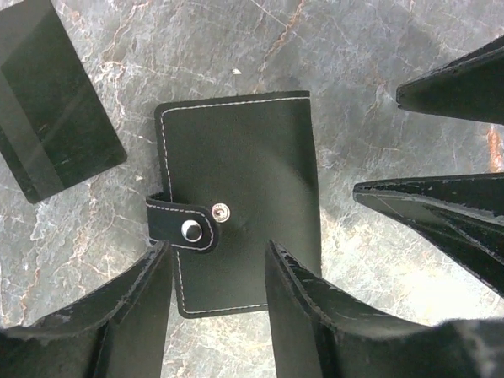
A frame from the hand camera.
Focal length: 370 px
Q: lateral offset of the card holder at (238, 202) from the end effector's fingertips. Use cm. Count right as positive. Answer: 1.0
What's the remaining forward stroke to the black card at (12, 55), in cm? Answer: 8.1
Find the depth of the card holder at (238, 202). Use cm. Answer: 17.3
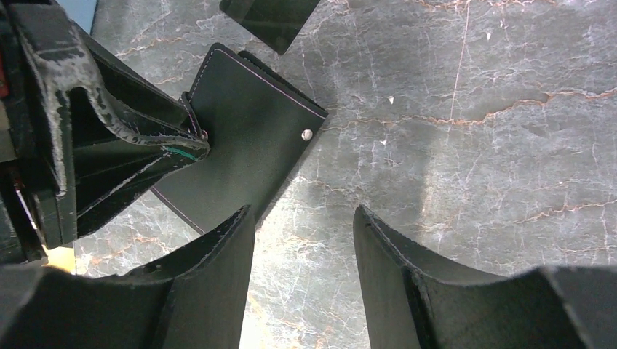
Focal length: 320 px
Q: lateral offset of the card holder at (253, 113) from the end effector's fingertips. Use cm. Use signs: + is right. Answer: -2.9
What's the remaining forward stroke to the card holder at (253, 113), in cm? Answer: 5.9
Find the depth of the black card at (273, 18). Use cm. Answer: 18.7
